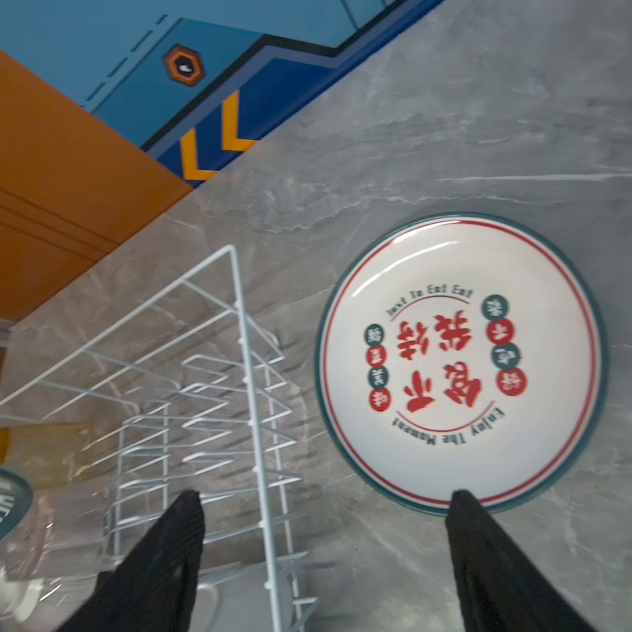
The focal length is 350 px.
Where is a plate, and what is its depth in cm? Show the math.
Location: (460, 363)
Endpoints: (316, 370), (605, 355)
Apparent span = √((605 - 316)² + (370 - 355)²) = 289 px
Actual span ≈ 19.1 cm
Distance from the camera = focal length × actual span / apparent span = 350 × 19.1 / 289 = 23.1 cm
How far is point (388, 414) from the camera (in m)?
0.270
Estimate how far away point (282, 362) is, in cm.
35.8
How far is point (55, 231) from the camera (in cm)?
60.3
